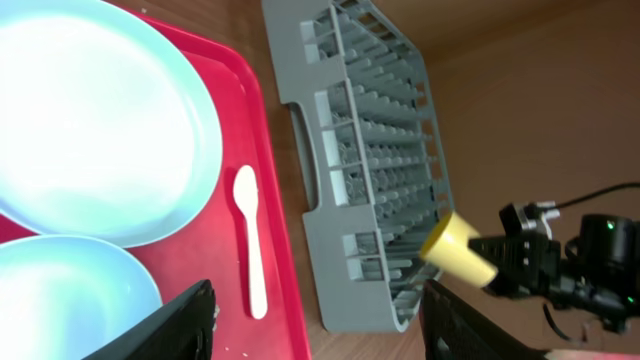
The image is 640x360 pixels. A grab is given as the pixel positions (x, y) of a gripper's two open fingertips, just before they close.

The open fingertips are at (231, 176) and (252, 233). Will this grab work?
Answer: No

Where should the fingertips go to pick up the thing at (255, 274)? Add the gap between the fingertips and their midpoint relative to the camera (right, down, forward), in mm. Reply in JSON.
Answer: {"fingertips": [[220, 223], [265, 224]], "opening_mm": 65, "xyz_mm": [-80, 45, 343]}

